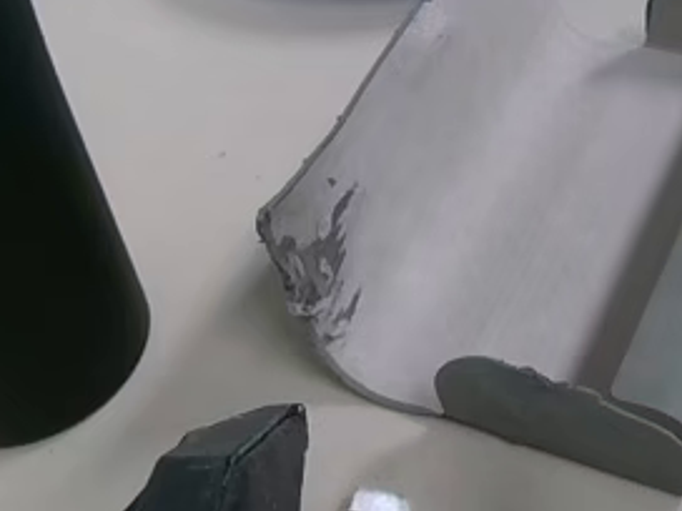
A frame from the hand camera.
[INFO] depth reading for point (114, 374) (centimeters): 23.6
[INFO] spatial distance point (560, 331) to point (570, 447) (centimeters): 3.9
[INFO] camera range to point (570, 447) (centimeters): 20.0
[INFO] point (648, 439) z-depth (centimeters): 18.3
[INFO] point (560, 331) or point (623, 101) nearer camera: point (560, 331)
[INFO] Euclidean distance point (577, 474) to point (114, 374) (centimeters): 10.9
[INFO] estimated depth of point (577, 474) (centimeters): 20.4
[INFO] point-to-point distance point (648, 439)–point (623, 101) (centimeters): 13.1
